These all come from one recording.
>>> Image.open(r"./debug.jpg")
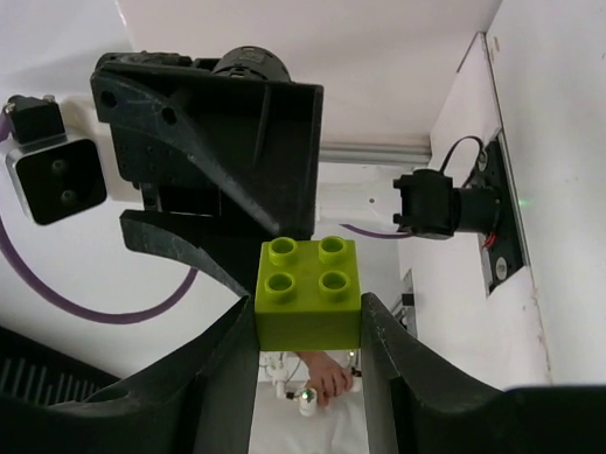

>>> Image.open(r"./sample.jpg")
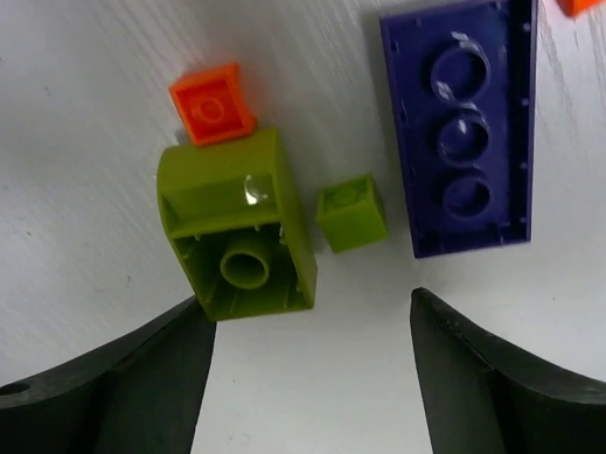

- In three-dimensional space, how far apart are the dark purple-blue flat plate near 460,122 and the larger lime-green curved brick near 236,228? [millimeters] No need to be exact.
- Roughly 63 millimetres.
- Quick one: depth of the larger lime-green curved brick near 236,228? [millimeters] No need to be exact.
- Roughly 124 millimetres.
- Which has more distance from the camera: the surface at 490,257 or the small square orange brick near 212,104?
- The surface at 490,257.
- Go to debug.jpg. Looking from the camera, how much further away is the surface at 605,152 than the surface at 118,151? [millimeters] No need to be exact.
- Roughly 168 millimetres.
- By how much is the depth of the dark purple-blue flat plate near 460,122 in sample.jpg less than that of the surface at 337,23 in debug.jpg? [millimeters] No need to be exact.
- 596 millimetres.
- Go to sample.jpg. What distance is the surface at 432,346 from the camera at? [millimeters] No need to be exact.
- Roughly 115 millimetres.
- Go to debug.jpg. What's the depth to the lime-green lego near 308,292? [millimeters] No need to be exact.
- Roughly 143 millimetres.
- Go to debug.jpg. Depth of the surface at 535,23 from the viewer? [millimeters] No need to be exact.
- Roughly 543 millimetres.
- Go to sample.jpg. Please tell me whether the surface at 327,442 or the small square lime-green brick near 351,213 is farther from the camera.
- The surface at 327,442.
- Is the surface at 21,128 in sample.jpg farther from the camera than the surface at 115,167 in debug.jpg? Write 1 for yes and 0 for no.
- 0
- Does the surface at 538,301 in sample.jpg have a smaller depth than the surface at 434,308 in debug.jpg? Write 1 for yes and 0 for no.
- 1
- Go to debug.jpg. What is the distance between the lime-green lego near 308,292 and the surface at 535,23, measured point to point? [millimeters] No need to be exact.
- Roughly 554 millimetres.
